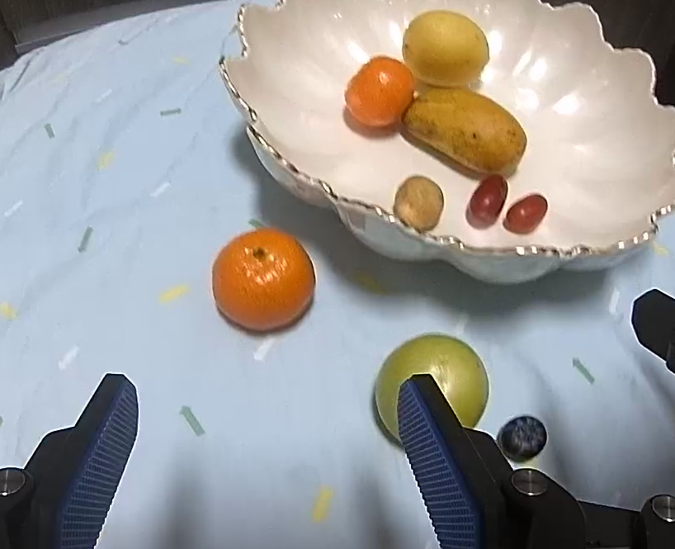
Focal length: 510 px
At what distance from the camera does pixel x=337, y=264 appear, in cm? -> 26.4 cm
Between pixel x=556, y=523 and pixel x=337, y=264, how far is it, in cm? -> 20.3 cm
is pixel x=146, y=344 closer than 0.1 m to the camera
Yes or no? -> No
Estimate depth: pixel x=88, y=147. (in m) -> 0.299 m
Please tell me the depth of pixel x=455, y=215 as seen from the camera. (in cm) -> 28.0 cm
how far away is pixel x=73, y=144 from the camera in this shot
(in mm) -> 299 mm
